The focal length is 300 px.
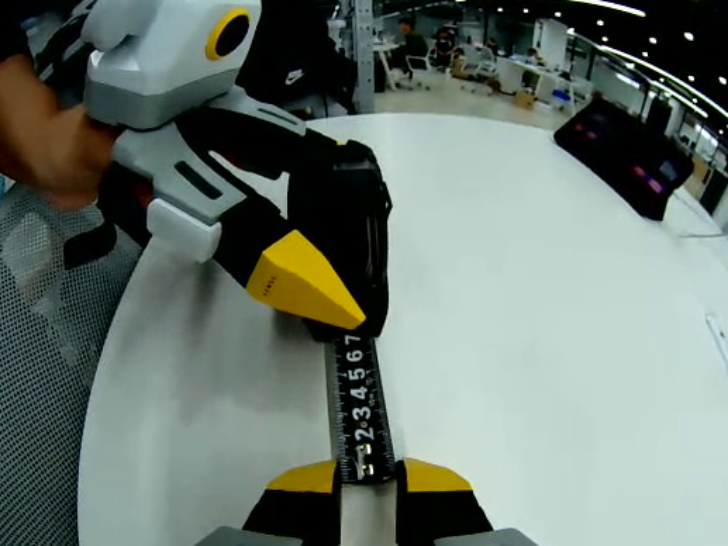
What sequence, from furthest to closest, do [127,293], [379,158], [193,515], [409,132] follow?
[409,132] > [379,158] > [127,293] > [193,515]

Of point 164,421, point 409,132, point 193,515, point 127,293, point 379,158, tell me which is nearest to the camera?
point 193,515

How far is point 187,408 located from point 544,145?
0.53m

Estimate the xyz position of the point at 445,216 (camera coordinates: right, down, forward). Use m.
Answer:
(0.066, -0.047, 0.233)

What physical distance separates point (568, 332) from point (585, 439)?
0.07 metres

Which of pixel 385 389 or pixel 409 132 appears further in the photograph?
pixel 409 132

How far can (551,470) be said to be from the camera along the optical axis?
0.10 meters

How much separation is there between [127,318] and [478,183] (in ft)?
1.10

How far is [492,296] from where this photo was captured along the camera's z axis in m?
0.18

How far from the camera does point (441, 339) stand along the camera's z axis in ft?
0.52

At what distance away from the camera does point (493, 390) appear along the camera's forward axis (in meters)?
0.14

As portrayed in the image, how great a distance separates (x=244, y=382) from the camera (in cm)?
14.5

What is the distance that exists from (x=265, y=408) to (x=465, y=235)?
0.591ft

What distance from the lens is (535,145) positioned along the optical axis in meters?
0.37

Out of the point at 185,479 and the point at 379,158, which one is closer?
the point at 185,479

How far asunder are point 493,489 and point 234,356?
0.510 feet

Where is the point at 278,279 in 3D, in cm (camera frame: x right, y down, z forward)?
(-3.5, 0.2, 11.7)

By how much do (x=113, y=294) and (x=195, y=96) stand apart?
208 millimetres

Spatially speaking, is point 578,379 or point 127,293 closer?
point 578,379

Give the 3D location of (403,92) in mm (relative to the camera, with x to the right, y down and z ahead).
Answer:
(446, -2172, 3061)

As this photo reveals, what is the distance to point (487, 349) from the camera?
15.2 cm

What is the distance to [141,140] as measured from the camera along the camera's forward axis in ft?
0.32

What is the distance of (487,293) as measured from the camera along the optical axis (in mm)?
179
